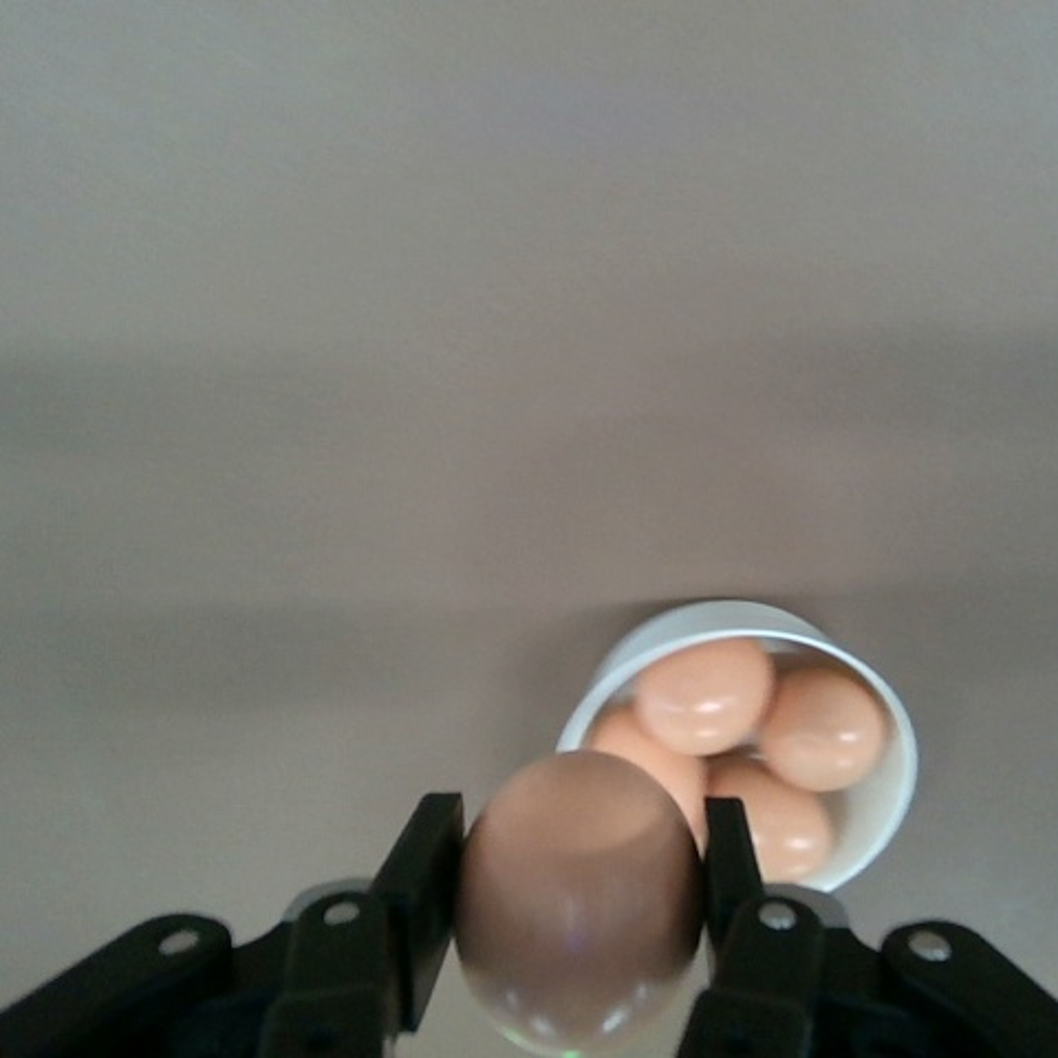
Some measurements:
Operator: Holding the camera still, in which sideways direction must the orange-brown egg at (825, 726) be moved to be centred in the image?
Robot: left
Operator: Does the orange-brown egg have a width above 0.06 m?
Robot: no
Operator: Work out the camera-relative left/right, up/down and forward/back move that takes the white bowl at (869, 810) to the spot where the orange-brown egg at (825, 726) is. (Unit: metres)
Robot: left: 0.020, up: 0.034, back: 0.021
